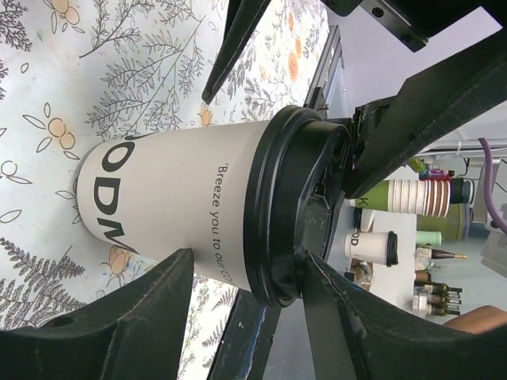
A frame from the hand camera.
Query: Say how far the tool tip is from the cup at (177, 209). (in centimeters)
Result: about 3.6 cm
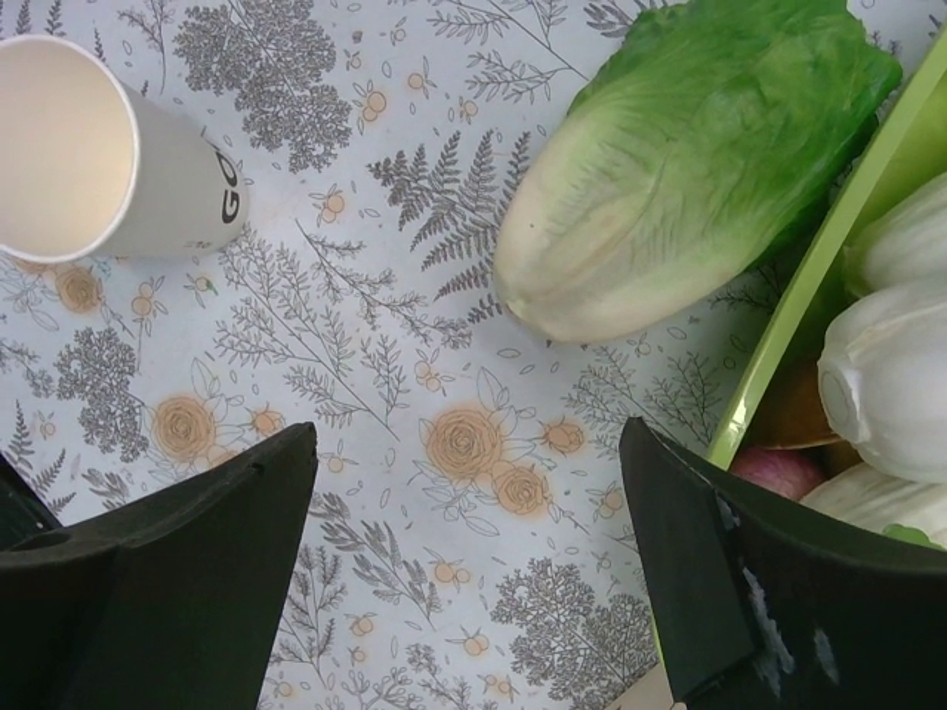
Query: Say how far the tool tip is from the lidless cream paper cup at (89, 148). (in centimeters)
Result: about 25.2 cm
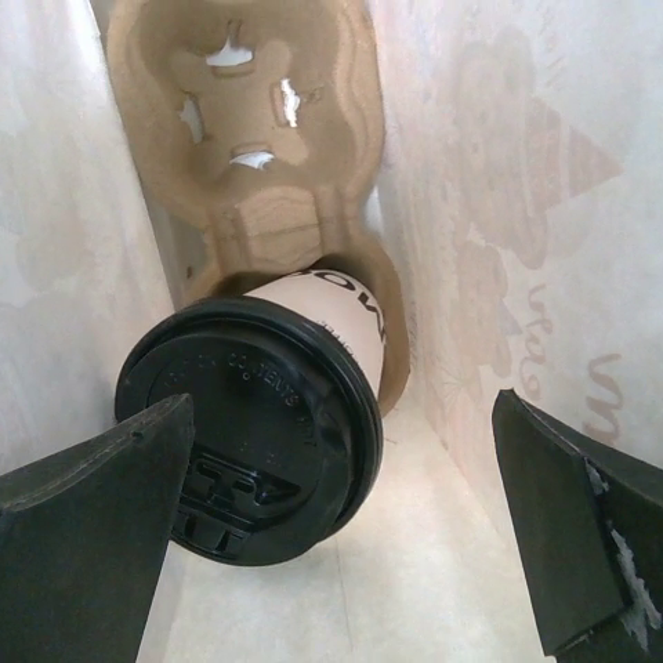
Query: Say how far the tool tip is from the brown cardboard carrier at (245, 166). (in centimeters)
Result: about 17.0 cm
